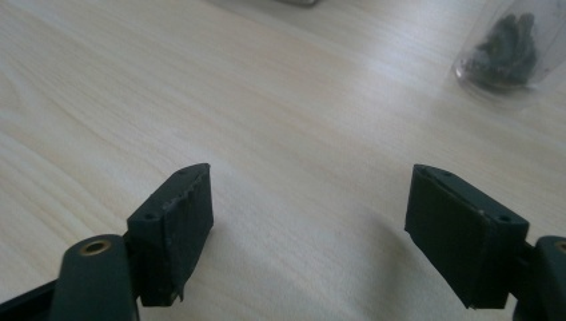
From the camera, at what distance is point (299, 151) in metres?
0.133

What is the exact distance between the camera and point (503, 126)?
150 millimetres

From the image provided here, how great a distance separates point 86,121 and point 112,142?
0.020 metres

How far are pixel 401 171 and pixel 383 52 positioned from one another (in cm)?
8.4

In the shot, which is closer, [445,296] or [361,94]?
[445,296]

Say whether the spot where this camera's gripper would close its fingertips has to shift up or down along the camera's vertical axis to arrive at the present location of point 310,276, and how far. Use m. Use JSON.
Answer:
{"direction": "down", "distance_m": 0.036}

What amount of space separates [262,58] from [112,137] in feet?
0.291

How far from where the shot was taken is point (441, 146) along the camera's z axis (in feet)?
0.461

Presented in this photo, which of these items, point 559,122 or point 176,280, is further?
point 559,122

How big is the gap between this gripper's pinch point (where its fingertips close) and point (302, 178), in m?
0.014

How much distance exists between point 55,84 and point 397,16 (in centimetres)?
21.2

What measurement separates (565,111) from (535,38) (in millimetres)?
51

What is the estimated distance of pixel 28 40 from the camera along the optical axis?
0.535 feet

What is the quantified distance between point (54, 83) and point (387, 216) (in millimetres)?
174

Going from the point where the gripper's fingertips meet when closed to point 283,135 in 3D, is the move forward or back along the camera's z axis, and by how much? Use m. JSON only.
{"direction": "forward", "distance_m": 0.025}

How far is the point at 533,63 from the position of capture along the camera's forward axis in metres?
0.143

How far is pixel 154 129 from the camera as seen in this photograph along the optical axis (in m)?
0.135

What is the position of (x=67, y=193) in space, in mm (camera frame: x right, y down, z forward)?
(-87, 13, 116)

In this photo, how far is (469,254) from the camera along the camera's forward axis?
6.7 centimetres

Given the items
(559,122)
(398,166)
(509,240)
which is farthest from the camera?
(559,122)

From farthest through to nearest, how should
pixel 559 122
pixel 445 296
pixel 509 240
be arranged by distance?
1. pixel 559 122
2. pixel 445 296
3. pixel 509 240

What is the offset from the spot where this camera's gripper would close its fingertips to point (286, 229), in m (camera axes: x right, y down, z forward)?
(-0.007, 0.021, 0.002)

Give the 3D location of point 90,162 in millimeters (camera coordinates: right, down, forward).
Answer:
(-83, 1, 124)

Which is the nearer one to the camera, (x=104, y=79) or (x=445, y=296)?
(x=445, y=296)

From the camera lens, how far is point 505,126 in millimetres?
150

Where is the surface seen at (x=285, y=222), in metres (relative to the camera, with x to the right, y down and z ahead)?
(0.001, 0.025, 0.115)

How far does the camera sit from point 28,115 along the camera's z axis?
135mm
